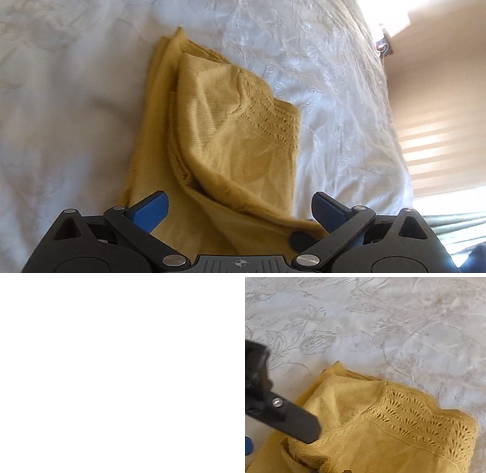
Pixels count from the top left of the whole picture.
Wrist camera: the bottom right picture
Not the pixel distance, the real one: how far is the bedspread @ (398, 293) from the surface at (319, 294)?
0.18 m.

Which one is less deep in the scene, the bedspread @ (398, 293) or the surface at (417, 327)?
The surface at (417, 327).

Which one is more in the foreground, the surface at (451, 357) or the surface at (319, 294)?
The surface at (451, 357).

